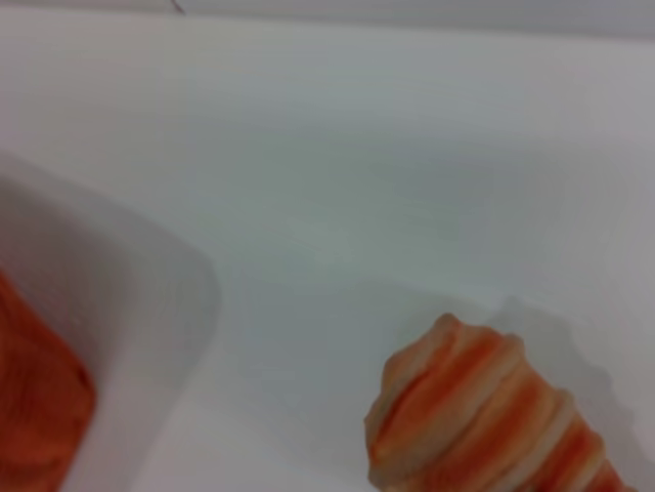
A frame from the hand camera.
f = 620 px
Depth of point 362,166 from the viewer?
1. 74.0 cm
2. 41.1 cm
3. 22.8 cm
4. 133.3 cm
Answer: 3.
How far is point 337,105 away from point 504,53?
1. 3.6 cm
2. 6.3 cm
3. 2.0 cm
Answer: 2.
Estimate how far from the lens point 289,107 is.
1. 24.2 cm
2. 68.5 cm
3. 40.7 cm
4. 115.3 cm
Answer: 1.
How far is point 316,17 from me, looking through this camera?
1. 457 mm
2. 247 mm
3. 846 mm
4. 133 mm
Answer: 2.
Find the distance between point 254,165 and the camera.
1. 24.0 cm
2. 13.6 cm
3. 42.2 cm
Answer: 1.
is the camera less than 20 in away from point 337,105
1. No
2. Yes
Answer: 2.
